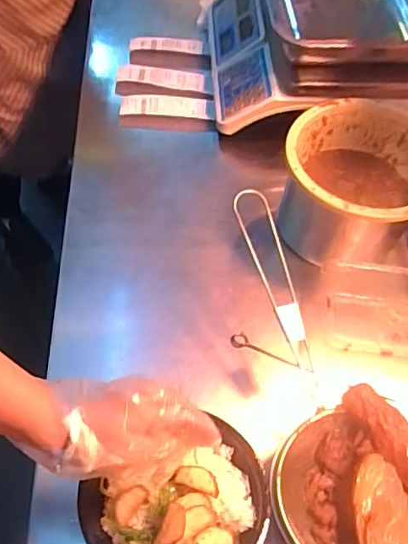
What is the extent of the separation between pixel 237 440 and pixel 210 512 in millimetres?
82

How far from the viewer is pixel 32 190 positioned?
1741 mm

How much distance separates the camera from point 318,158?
0.76 meters

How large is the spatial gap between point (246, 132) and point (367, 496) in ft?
1.90

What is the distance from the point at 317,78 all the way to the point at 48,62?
2.333ft

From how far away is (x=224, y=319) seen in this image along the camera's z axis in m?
0.65

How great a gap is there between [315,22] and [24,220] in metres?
1.14

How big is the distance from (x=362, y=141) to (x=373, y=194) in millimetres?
88

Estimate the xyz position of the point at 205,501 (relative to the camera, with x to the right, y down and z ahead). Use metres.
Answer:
(0.001, 0.205, 0.444)

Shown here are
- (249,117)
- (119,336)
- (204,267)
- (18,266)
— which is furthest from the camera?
(18,266)

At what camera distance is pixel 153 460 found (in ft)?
1.27

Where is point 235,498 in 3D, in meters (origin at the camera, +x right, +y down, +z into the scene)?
(0.029, 0.209, 0.463)

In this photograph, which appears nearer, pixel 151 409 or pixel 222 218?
pixel 151 409

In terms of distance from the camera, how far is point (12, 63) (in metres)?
1.19

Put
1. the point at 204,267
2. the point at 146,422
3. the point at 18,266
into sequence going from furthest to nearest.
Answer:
the point at 18,266, the point at 204,267, the point at 146,422

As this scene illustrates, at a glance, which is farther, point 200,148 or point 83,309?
point 200,148

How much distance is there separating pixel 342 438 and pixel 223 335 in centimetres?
18.6

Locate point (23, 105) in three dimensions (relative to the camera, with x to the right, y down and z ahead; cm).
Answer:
(-42.6, -37.5, 127.4)

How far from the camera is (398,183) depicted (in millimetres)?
741

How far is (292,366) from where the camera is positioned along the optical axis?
60.8cm

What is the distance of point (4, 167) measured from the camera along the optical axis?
1422mm

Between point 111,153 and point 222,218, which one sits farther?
point 111,153

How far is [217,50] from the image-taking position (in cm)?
99.6
